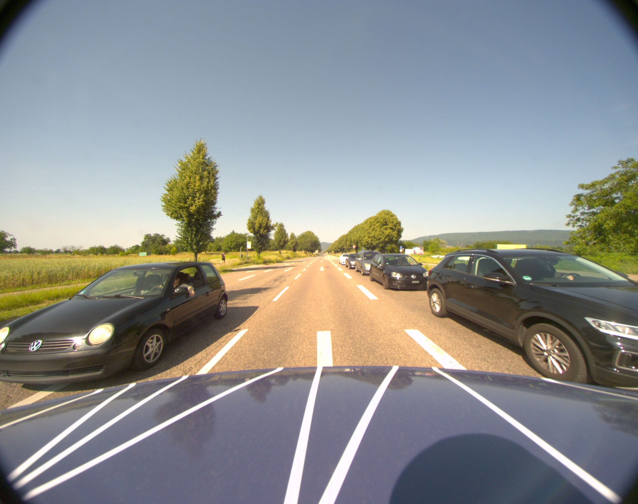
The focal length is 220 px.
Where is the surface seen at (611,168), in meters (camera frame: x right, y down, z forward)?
(28.38, -8.40, 21.82)

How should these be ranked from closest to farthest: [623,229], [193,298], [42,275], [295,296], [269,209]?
1. [193,298]
2. [295,296]
3. [42,275]
4. [623,229]
5. [269,209]

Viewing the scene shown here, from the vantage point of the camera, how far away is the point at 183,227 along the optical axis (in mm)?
17778

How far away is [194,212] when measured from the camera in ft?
56.5

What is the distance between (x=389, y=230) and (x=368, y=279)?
64482mm

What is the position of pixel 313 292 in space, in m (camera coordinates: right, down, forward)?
(-0.29, 1.59, 9.32)

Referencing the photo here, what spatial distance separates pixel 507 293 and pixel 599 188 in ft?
116

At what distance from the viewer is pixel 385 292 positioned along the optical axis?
8973 millimetres

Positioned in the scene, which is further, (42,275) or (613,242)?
(613,242)

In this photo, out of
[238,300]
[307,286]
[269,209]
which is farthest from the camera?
[269,209]

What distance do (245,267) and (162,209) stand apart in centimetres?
1239

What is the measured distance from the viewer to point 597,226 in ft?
70.5

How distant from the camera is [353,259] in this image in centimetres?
2106

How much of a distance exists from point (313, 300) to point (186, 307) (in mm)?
4511

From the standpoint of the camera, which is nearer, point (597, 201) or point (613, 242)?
point (613, 242)

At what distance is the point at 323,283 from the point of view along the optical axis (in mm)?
11918

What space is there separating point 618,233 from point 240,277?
35.4 metres

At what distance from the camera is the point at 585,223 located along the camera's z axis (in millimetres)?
24442

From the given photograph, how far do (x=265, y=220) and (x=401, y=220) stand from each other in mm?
54610

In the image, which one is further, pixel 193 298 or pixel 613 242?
pixel 613 242

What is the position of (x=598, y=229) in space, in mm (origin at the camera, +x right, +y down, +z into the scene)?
(26831, -2426, 21633)

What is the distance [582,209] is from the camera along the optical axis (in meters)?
23.9

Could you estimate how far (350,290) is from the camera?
957cm
